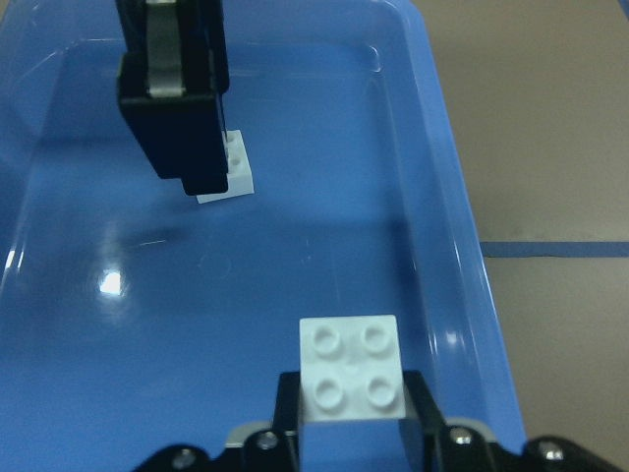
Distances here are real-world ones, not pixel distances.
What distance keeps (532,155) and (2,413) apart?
1.060ft

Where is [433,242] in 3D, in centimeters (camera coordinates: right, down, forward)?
(6.2, 0.3, 24.0)

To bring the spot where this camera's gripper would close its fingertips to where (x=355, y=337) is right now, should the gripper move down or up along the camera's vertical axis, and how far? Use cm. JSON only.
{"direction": "up", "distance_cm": 2.6}

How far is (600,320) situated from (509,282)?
50 millimetres

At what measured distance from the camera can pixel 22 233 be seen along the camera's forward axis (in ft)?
0.80

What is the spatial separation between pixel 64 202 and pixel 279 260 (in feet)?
0.41

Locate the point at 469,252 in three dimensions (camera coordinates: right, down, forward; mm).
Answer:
(75, 8, 224)

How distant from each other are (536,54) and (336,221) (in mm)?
215

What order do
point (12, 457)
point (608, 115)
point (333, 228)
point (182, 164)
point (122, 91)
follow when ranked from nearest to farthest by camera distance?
point (122, 91), point (182, 164), point (12, 457), point (333, 228), point (608, 115)

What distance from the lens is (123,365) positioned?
21.7 cm

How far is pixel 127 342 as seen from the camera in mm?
222

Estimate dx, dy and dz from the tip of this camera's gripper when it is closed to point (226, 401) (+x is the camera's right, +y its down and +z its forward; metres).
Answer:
(-0.054, 0.020, 0.053)

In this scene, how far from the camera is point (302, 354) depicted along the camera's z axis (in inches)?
5.57

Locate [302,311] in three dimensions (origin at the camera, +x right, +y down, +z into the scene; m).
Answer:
(-0.007, 0.039, 0.235)

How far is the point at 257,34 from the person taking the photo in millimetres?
322

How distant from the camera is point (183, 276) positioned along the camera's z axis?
0.24 metres

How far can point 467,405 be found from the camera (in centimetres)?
20.2

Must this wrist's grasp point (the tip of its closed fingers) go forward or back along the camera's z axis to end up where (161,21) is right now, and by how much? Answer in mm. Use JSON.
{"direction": "back", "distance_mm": 25}

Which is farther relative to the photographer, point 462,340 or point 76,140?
point 76,140

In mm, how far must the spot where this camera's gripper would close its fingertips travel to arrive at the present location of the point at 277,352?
72

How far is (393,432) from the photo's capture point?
21.2cm

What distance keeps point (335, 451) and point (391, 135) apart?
0.615ft

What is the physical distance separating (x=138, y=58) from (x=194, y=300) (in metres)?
0.13

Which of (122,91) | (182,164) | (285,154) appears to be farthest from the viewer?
(285,154)

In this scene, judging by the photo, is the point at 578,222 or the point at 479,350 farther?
the point at 578,222

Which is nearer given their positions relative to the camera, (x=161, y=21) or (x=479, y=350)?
(x=161, y=21)

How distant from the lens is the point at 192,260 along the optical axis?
244mm
